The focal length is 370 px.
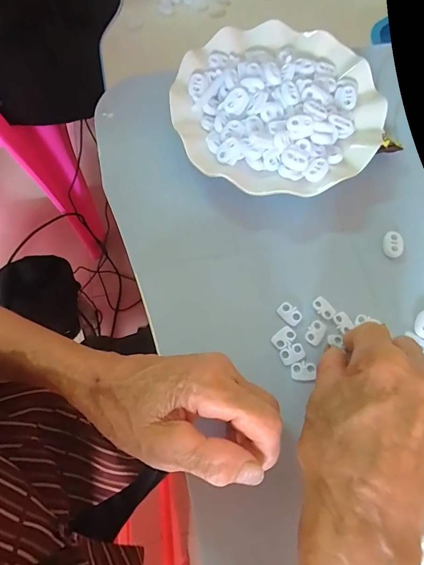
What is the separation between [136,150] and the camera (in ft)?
1.05

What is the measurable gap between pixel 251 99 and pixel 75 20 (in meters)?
0.47

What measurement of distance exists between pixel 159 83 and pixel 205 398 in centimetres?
27.5

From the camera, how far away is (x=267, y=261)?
30.2 centimetres

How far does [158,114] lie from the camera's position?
1.043 ft

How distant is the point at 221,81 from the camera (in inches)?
12.91

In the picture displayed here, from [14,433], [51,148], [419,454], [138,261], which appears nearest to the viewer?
[419,454]

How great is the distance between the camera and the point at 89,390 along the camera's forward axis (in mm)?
217

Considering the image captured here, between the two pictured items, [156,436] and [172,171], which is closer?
[156,436]

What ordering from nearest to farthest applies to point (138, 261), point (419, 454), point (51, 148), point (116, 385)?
point (419, 454) < point (116, 385) < point (138, 261) < point (51, 148)

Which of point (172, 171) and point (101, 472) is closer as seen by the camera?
point (172, 171)

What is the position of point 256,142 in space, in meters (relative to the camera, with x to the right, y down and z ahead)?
(0.036, -0.113, 0.299)

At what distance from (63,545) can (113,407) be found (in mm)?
164

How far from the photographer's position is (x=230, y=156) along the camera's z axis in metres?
0.30

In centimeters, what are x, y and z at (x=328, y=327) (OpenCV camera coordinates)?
(8.7, 3.4, 27.7)

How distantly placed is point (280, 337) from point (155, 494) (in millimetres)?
573

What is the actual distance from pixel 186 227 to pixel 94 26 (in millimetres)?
551

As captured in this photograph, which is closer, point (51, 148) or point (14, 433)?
point (14, 433)

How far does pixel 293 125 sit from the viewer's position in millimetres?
300

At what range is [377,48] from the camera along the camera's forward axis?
1.253 ft

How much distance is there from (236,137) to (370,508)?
0.26 m

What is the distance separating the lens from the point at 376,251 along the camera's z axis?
30.1 cm

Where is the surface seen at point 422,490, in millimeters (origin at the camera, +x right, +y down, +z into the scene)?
(97, 96, 172)
